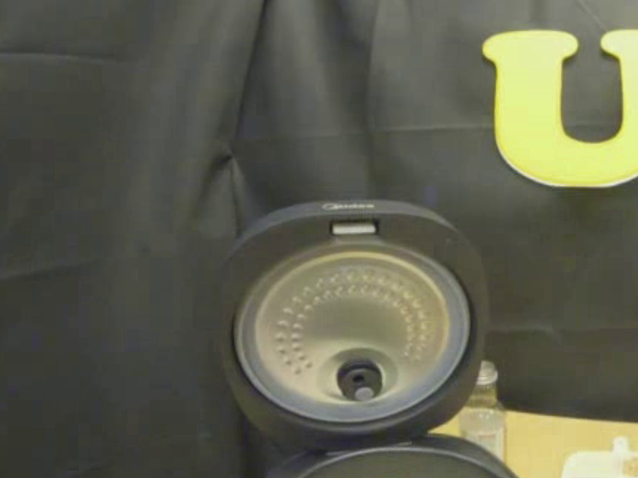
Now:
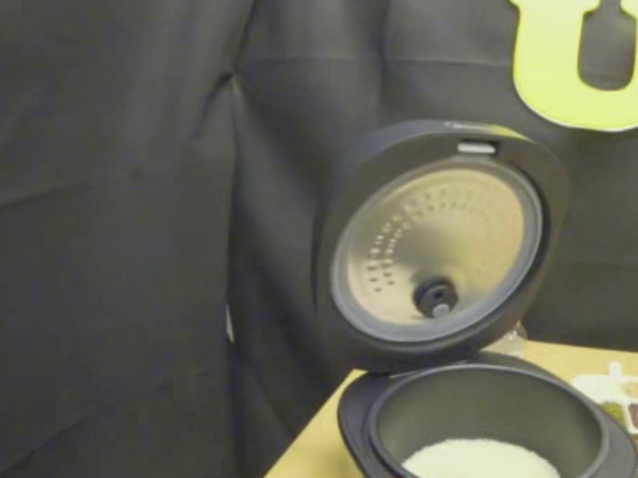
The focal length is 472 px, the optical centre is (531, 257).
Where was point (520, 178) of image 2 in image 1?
[418, 255]
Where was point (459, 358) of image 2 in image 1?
[398, 440]
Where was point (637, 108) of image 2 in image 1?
[631, 158]
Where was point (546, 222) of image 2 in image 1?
[470, 298]
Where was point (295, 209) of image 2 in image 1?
hidden
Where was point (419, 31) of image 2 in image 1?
[400, 99]
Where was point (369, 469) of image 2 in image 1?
out of view
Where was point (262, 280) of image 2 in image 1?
hidden
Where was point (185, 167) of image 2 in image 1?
[188, 245]
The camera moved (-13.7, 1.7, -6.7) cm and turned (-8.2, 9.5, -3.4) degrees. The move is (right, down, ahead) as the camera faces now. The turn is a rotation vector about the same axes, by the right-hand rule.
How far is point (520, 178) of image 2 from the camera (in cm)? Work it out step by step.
Match in image 1: (418, 255)
Lens distortion: too large to triangulate
Depth ≈ 41.3 cm
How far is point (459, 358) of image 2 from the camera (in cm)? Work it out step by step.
Match in image 1: (398, 440)
Lens distortion: too large to triangulate
Depth ≈ 50.1 cm
